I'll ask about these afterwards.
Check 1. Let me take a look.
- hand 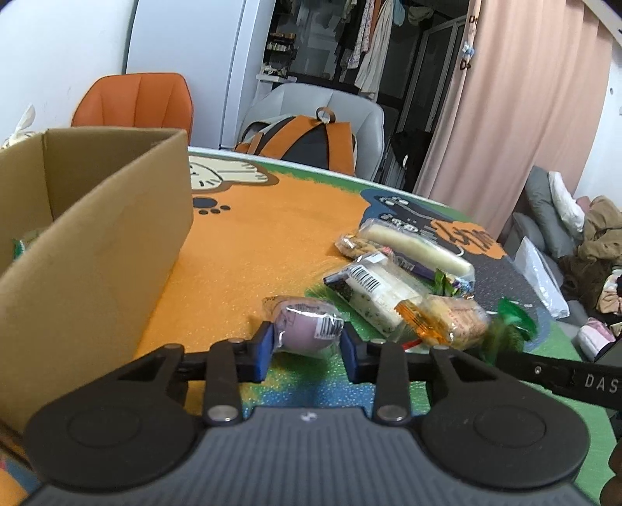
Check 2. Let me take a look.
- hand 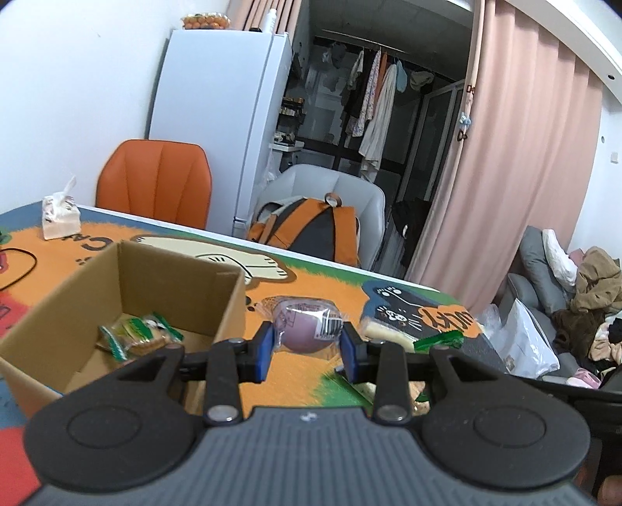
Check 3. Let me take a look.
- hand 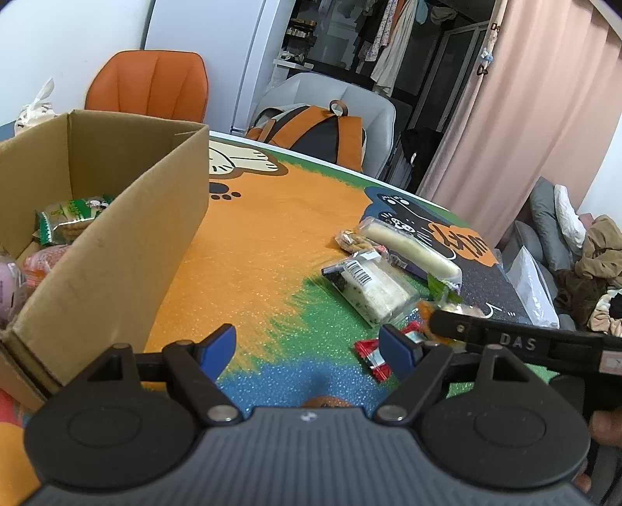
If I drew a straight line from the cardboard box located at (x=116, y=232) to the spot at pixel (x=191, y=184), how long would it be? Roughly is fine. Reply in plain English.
The real-world distance between the cardboard box located at (x=116, y=232) and the spot at pixel (x=191, y=184) is approximately 9 cm.
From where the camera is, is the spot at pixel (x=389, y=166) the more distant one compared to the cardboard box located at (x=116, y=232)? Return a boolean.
True
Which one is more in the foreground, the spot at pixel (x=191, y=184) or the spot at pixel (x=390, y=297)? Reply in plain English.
Measured from the camera, the closer of the spot at pixel (x=191, y=184) and the spot at pixel (x=390, y=297) is the spot at pixel (x=191, y=184).
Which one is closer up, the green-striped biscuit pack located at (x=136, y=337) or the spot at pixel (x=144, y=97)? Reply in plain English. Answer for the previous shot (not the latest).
Between the green-striped biscuit pack located at (x=136, y=337) and the spot at pixel (x=144, y=97), the one that comes first in depth is the green-striped biscuit pack located at (x=136, y=337).
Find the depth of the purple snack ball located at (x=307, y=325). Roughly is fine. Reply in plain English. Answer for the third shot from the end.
The purple snack ball located at (x=307, y=325) lies at roughly 14 cm from the camera.
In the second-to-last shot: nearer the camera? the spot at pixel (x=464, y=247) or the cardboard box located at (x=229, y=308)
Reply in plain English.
Looking at the spot at pixel (x=464, y=247) and the cardboard box located at (x=229, y=308), what sits nearer the lens is the cardboard box located at (x=229, y=308).
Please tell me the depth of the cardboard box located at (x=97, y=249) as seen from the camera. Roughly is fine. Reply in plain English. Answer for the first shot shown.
The distance between the lens and the cardboard box located at (x=97, y=249) is 9 cm.
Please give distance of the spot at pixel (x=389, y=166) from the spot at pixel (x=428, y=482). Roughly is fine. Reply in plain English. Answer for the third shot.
The distance of the spot at pixel (x=389, y=166) from the spot at pixel (x=428, y=482) is about 198 cm.
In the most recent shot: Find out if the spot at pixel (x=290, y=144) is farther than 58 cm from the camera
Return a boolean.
True
